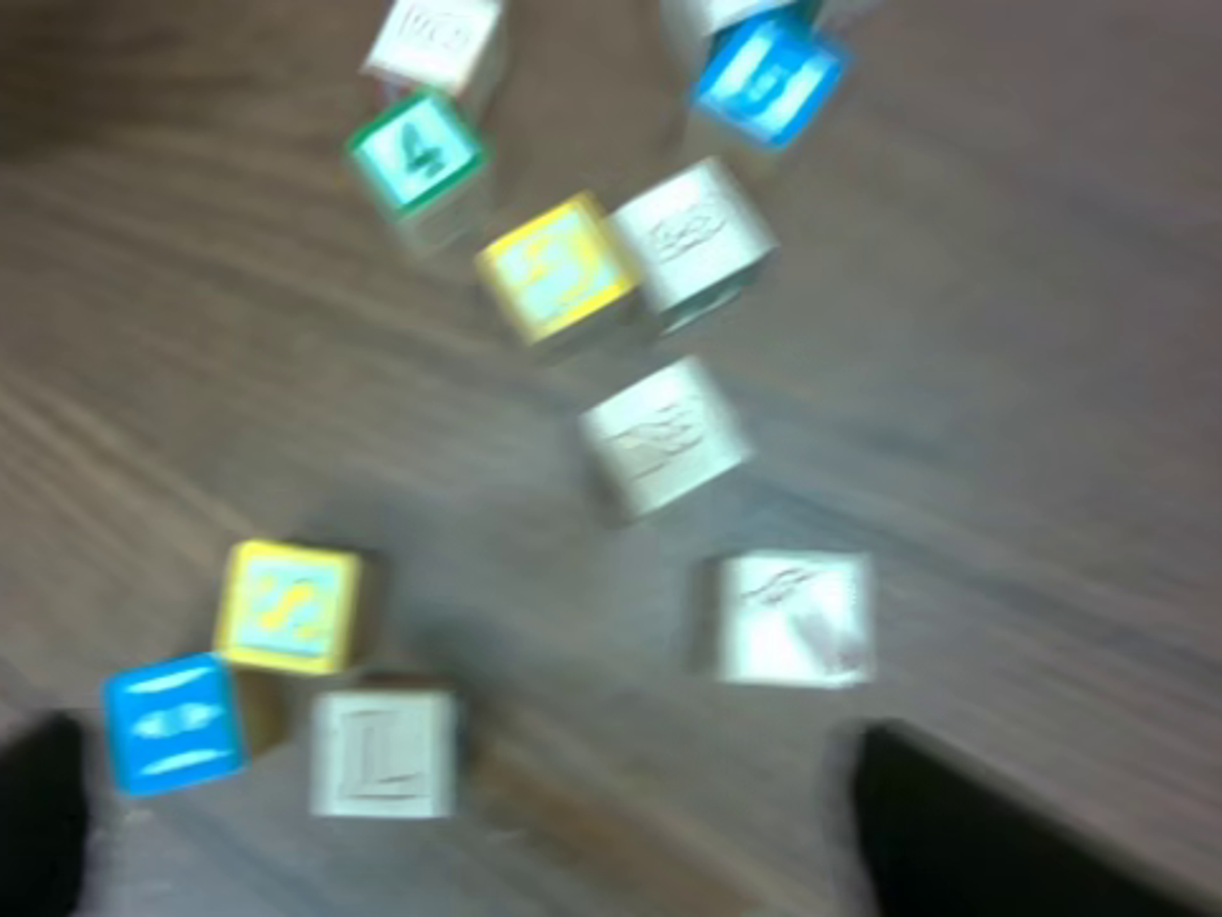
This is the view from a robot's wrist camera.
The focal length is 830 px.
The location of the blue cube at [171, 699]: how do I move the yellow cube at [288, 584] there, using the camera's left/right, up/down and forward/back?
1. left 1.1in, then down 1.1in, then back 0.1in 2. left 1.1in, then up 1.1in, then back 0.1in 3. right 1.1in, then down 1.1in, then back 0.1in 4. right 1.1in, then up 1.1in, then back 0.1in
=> 1
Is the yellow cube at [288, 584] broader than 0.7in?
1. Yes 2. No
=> 1
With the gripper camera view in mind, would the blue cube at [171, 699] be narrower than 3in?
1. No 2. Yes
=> 2
